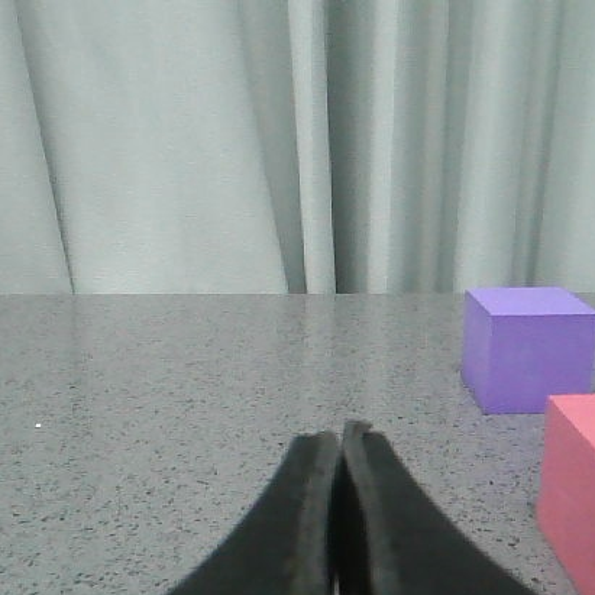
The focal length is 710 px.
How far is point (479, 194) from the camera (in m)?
0.654
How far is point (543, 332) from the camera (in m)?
0.394
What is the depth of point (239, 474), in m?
0.342
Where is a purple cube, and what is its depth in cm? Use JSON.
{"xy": [530, 336], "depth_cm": 39.5}
